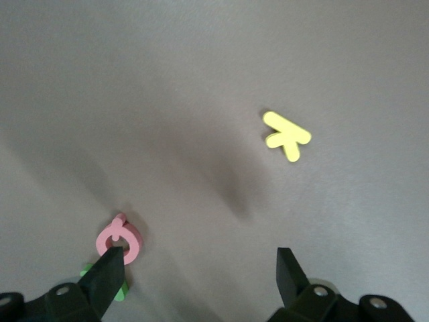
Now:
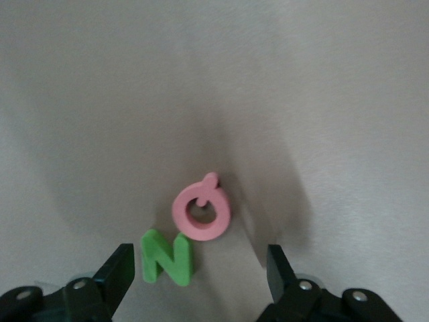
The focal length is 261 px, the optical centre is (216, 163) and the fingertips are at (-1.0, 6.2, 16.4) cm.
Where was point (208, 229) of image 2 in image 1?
[125, 255]
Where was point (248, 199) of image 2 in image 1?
[151, 229]
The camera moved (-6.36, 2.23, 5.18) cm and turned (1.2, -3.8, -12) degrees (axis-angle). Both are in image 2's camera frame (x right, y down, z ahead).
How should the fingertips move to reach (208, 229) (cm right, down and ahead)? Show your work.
In image 1: (125, 255)
Lens distortion: small
With the camera's turn undone = (125, 255) rotated by (-1.2, 3.8, 12) degrees = (126, 240)
Shift in x = 126 - 208 = -82 px
Pixels from centre = 126 - 216 = -90 px
Depth = (focal length × move right - pixels from centre × move ahead) / shift = (261 × (-6.36) - (-90) × 5.18) / (-82) = (-1659.96 - (-466.2)) / (-82) = -1193.76 / (-82) = 14.6 cm
Right of the camera = (x - centre x) × depth / focal length = (208 - 216) × 14.6 / 261 = -0.4 cm
Down from the camera = (y - centre y) × depth / focal length = (229 - 163) × 14.6 / 261 = 3.7 cm
Offset = (right, down, depth) - fingertips = (-0.4, 3.7, 14.6) - (-1.0, 6.2, 16.4) = (0.6, -2.5, -1.8) cm
Is that point where the fingertips would close? no
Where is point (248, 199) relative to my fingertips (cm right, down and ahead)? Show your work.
In image 1: (151, 229)
Lens distortion: small
With the camera's turn undone = (151, 229) rotated by (-1.2, 3.8, 12) degrees = (156, 221)
Shift in x = 156 - 248 = -92 px
Pixels from centre = 156 - 216 = -60 px
Depth = (focal length × move right - pixels from centre × move ahead) / shift = (261 × (-6.36) - (-60) × 5.18) / (-92) = (-1659.96 - (-310.8)) / (-92) = -1349.16 / (-92) = 14.7 cm
Right of the camera = (x - centre x) × depth / focal length = (248 - 216) × 14.7 / 261 = 1.8 cm
Down from the camera = (y - centre y) × depth / focal length = (199 - 163) × 14.7 / 261 = 2.0 cm
Offset = (right, down, depth) - fingertips = (1.8, 2.0, 14.7) - (-1.0, 6.2, 16.4) = (2.8, -4.2, -1.7) cm
Is that point where the fingertips would close? no
